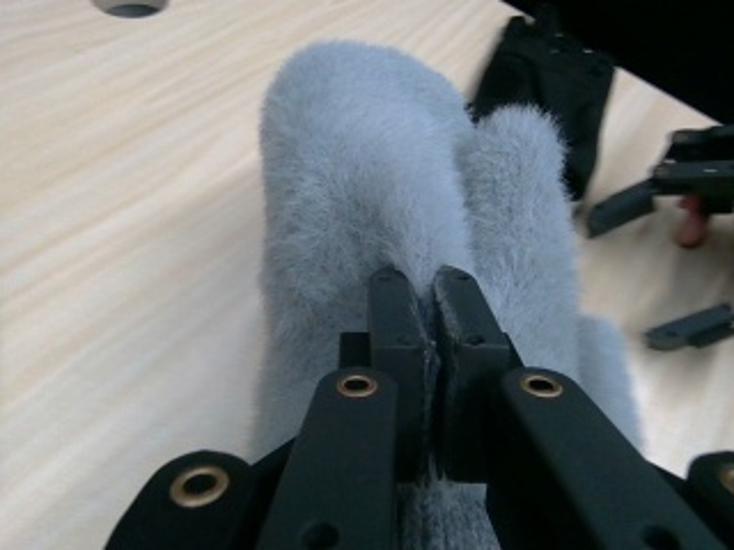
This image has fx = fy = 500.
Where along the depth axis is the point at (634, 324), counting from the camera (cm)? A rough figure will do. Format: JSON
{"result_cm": 27}
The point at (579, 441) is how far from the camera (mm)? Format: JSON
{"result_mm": 60}
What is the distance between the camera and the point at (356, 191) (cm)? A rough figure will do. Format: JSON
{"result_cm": 13}
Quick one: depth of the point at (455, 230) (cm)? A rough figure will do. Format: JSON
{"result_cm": 12}
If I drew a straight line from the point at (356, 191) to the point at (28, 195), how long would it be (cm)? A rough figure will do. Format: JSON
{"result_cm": 20}
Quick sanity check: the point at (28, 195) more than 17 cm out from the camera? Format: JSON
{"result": true}
